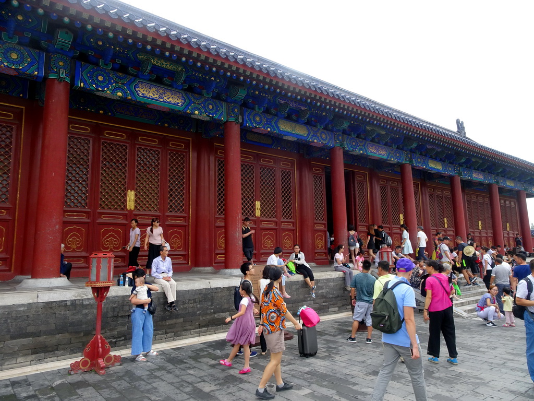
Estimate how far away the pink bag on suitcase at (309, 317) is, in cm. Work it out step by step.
Endpoints: (306, 307), (313, 326)
True size ≈ 31.1 cm
Apparent size = √((313 - 306)² + (326 - 307)²) = 20 px
Focal length ≈ 360 px
Distance = focal length × true size / apparent size = 360 × 31.1 / 20 = 559.8 cm
